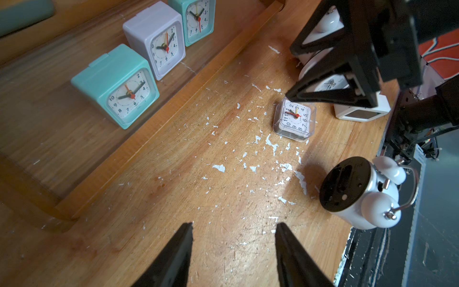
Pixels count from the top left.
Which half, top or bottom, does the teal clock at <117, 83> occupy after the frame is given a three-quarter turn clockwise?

bottom

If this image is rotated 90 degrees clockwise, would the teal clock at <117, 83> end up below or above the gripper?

above

